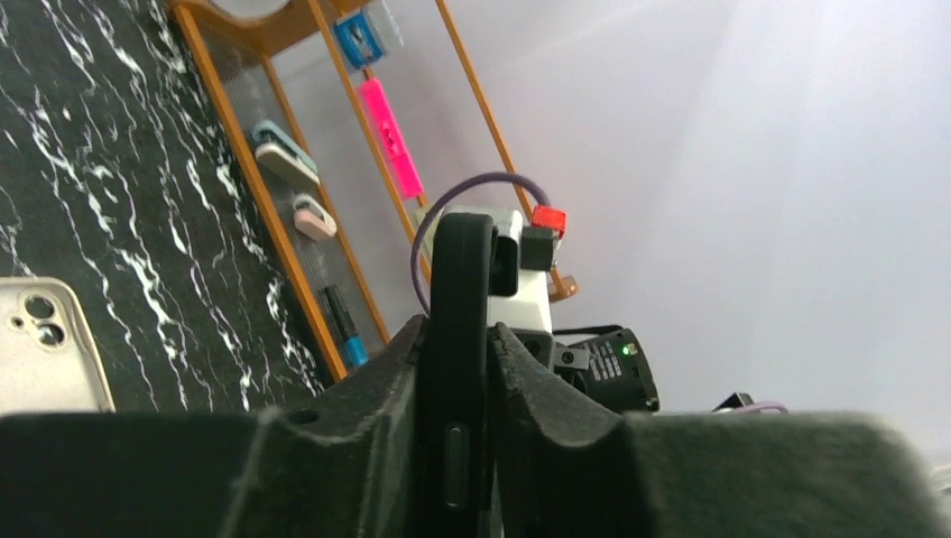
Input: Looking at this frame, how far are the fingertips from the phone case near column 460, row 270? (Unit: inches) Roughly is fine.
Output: 2 inches
